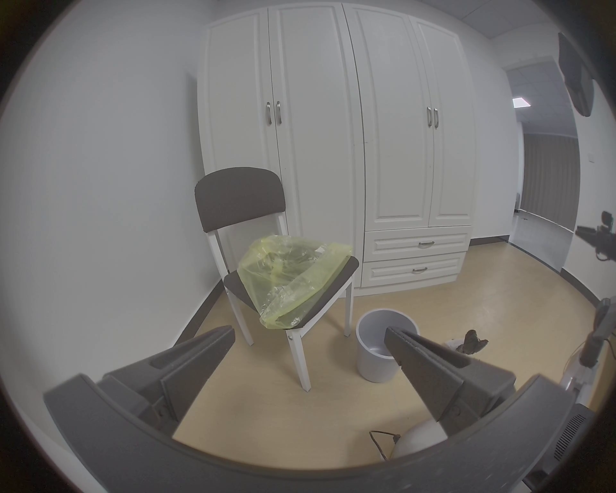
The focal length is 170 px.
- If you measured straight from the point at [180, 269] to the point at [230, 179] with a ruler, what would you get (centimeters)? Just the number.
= 61.9
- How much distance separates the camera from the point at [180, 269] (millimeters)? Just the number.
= 786
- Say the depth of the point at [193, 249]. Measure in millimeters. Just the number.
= 920
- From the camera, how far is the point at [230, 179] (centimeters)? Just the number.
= 54.4
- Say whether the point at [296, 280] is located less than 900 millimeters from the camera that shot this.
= yep
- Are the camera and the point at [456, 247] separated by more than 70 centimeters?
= yep
